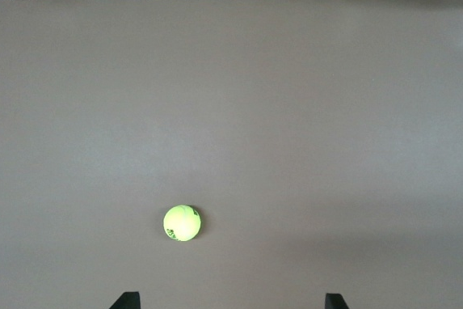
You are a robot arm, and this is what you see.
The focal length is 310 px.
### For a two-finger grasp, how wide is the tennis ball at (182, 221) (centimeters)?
About 6.6 cm

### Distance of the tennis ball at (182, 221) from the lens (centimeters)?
About 56.7 cm

